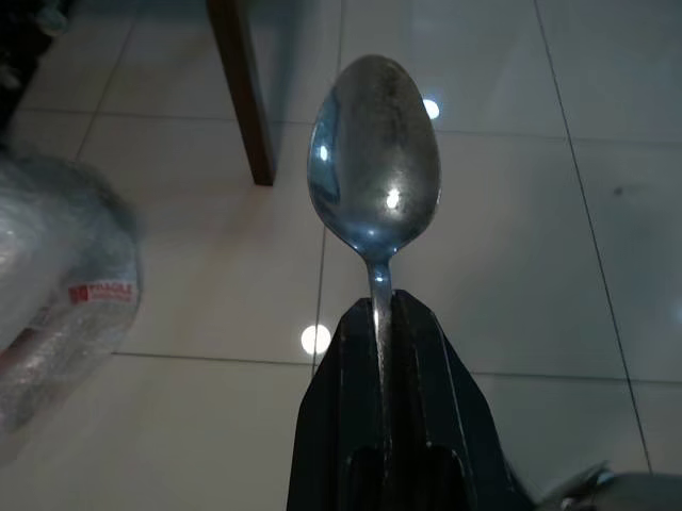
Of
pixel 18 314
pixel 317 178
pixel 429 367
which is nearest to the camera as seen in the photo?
pixel 429 367

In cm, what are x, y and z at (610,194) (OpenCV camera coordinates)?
(56.2, -12.7, 93.8)

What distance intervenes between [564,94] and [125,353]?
1.123 metres

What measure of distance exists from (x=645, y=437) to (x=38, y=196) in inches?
40.02

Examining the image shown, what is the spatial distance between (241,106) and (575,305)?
70.7cm

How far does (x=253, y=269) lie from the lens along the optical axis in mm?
828

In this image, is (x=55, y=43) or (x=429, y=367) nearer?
(x=429, y=367)

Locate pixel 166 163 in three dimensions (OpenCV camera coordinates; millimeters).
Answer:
(-386, -194, 940)

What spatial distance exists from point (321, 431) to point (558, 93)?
121.8cm

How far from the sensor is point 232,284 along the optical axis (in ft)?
2.658

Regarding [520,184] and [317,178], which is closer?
[317,178]

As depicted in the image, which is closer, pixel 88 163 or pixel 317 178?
pixel 317 178

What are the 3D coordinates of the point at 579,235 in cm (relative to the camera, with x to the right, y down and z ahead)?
(47.1, -3.6, 89.0)

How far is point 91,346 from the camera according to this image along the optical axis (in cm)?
72.1

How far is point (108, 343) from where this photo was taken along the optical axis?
0.725 m

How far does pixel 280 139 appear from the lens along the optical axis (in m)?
0.983

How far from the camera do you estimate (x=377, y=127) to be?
0.123 m

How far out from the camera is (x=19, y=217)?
0.579 meters

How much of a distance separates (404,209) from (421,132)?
2.4 centimetres

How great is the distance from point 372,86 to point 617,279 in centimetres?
89.5

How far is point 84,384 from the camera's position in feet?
2.318

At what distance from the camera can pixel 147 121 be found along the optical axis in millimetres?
994

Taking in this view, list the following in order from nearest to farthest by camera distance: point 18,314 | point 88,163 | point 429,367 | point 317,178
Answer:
point 429,367 < point 317,178 < point 18,314 < point 88,163
